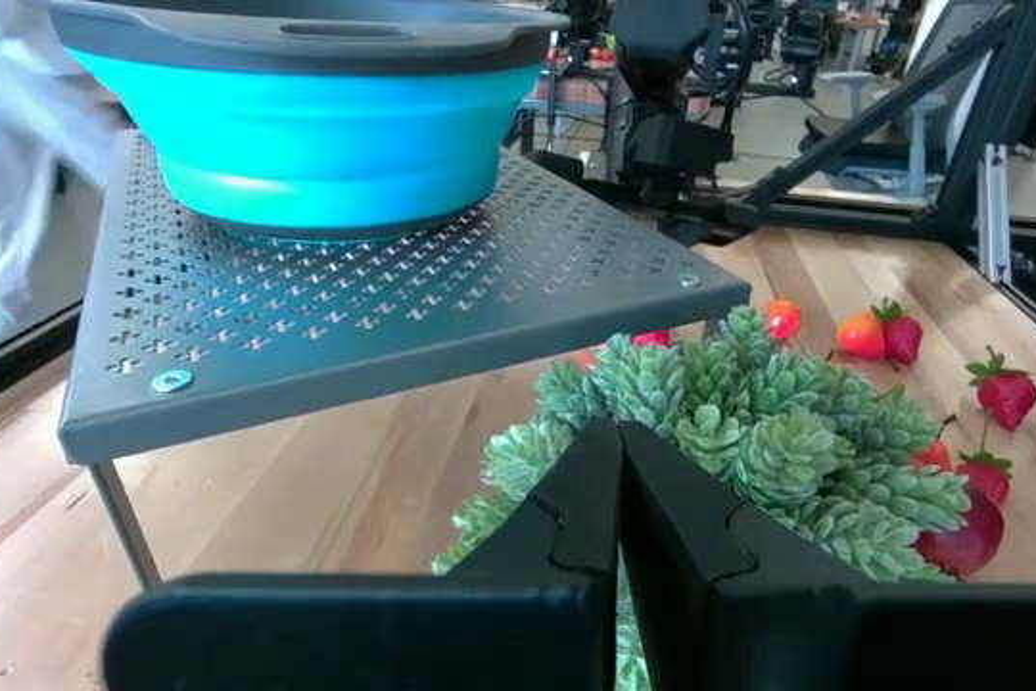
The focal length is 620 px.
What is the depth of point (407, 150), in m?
0.223
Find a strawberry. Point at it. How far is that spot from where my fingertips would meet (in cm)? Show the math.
Where the fingertips would meet: at (615, 460), depth ≈ 11.0 cm
Strawberry: at (1008, 394), depth ≈ 40.9 cm
Forward = object depth − fingertip depth = 40.9 − 11.0 = 29.9 cm
Right of the fingertips ≈ 28.9 cm
Down from the fingertips ≈ 0.9 cm
Distance = √(forward² + right² + down²) = √(29.9² + 28.9² + 0.9²) = 41.6 cm
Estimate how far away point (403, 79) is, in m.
0.195
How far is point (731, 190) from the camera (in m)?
0.776
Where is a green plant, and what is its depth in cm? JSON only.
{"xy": [808, 471], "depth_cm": 14.3}
